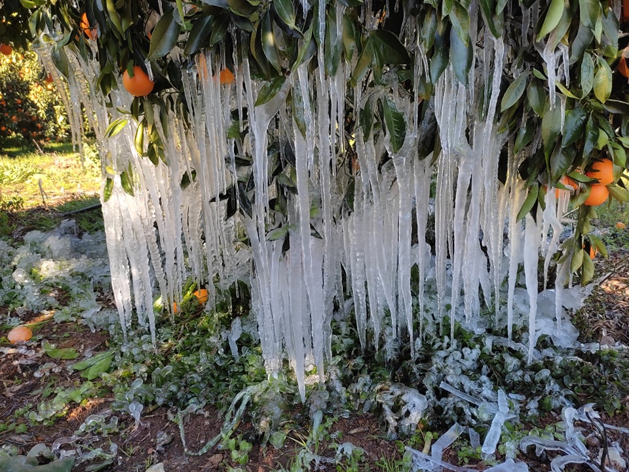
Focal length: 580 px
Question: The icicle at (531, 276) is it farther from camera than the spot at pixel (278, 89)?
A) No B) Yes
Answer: B) Yes

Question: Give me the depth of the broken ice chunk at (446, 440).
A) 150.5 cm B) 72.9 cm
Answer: A) 150.5 cm

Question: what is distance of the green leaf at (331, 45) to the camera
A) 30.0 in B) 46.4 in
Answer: B) 46.4 in

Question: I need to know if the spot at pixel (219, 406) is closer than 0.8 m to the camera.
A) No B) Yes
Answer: A) No

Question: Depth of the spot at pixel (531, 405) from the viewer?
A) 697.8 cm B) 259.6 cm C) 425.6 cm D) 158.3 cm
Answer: D) 158.3 cm

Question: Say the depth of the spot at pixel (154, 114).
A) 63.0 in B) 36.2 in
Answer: A) 63.0 in

